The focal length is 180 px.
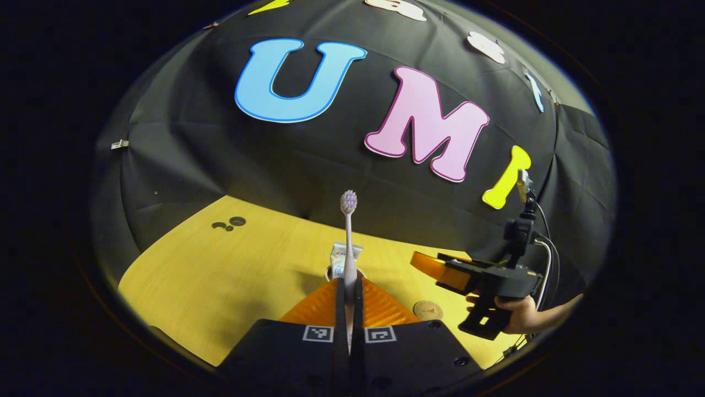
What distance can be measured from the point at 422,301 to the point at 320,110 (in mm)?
607

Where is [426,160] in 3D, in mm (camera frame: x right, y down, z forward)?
(216, -138, 458)

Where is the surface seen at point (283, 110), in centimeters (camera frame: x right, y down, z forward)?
(-16.7, -26.0, 35.8)

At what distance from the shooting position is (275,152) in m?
0.436

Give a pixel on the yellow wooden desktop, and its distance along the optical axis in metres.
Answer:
[220, 275], 0.259 metres

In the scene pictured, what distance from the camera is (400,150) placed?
442 millimetres

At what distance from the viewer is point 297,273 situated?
0.362 metres

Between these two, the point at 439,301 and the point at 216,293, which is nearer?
the point at 216,293

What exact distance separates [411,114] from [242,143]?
0.469 metres

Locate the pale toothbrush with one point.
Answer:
[348,231]

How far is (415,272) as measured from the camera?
48.6cm

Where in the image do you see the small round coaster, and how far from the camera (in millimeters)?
(427, 310), 337 millimeters

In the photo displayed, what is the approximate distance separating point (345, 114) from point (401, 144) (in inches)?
6.69

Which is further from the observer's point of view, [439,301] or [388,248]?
[388,248]

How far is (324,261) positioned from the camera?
0.431 meters

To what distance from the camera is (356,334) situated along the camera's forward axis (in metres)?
0.063

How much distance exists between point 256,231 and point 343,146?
358 mm

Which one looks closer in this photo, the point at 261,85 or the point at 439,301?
the point at 261,85

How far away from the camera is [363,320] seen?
0.250ft

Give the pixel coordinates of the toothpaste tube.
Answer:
(342, 258)

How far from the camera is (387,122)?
40.0 centimetres
